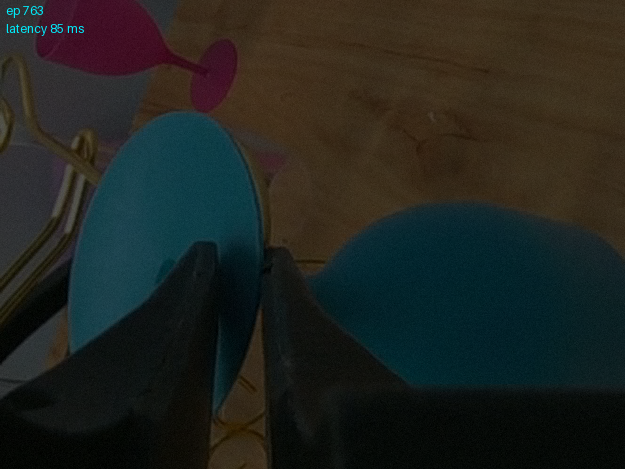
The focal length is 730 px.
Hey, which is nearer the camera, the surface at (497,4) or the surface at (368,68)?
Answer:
surface at (497,4)
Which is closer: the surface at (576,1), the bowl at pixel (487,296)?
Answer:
bowl at pixel (487,296)
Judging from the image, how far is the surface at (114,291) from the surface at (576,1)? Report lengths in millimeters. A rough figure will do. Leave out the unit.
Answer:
355
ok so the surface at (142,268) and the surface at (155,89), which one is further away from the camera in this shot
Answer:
surface at (155,89)
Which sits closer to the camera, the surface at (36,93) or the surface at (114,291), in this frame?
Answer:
surface at (114,291)
